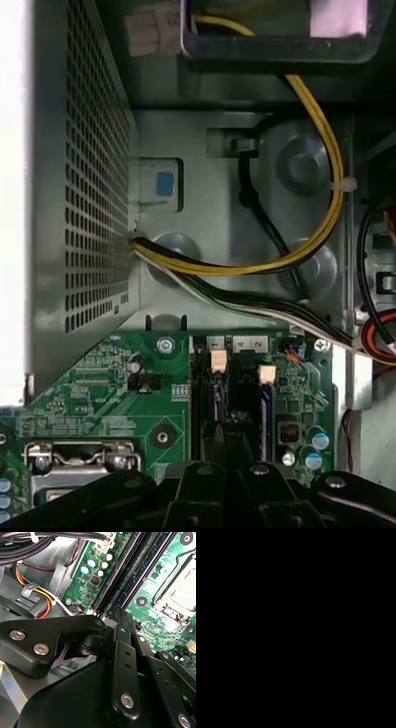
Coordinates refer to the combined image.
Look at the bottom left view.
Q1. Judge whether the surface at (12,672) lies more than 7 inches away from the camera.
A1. no

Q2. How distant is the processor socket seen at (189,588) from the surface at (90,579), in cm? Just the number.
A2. 10.7

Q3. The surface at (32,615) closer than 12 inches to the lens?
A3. yes

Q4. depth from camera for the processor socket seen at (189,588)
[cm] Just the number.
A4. 17.4

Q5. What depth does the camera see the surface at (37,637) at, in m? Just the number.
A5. 0.079

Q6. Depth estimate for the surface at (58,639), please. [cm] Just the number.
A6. 8.7

